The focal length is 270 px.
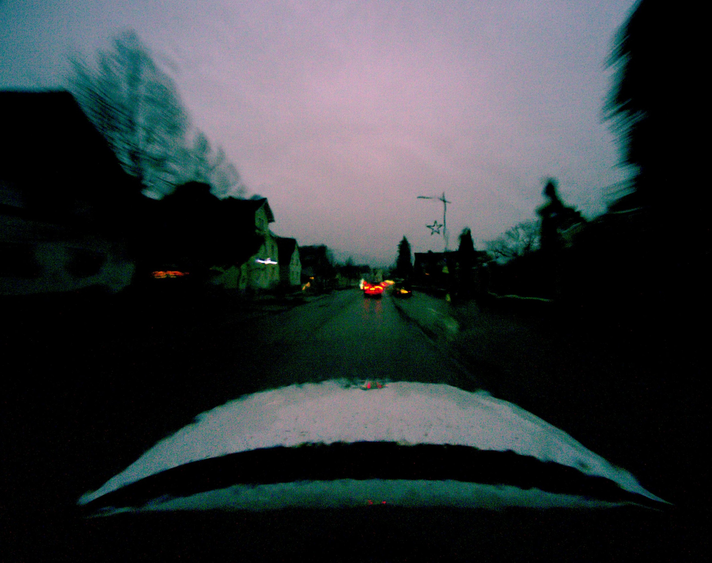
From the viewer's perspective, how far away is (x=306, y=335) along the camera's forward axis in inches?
309

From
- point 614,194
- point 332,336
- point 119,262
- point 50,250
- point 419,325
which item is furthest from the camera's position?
point 119,262

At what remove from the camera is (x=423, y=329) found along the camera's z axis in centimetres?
846

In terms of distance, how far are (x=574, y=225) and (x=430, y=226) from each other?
1151cm

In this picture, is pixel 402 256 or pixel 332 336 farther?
pixel 402 256

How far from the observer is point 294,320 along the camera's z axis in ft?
35.7

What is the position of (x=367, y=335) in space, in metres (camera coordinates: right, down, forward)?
(0.19, 1.59, 7.68)

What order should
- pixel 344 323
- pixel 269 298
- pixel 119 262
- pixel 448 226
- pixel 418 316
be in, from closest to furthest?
pixel 344 323, pixel 418 316, pixel 119 262, pixel 448 226, pixel 269 298

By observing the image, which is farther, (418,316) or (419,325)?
(418,316)

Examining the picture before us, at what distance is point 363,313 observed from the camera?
13.2m

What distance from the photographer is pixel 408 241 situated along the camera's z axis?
6108cm

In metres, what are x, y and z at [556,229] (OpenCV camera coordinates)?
(7.70, -1.94, 10.47)

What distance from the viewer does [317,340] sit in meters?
7.22

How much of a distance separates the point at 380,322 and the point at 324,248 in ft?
131

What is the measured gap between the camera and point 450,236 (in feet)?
70.8

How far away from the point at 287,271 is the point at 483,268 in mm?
38064

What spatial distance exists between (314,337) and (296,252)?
46.3 metres

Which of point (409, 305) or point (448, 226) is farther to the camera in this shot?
point (448, 226)

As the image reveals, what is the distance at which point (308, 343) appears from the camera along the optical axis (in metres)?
6.88

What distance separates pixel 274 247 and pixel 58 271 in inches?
1139

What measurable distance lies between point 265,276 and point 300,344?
112 feet

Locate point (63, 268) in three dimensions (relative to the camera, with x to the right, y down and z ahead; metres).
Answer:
(-14.49, -0.54, 12.96)

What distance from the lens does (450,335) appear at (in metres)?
7.38
